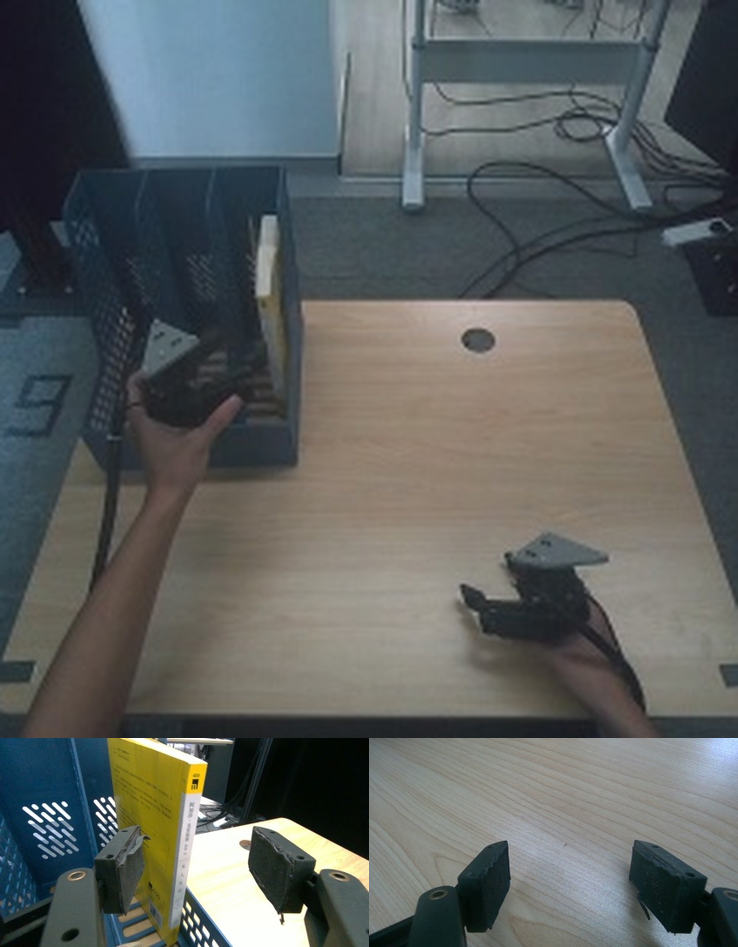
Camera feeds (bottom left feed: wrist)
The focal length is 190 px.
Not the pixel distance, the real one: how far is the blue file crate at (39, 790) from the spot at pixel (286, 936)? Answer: It comes to 38.5cm.
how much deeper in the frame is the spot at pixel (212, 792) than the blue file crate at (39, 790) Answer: The spot at pixel (212, 792) is 176.8cm farther back.
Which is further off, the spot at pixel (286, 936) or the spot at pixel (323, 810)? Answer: The spot at pixel (323, 810) lies farther out.
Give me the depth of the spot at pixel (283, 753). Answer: I'd estimate 135.5cm.
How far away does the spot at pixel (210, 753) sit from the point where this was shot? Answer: Somewhere near 186.4cm.
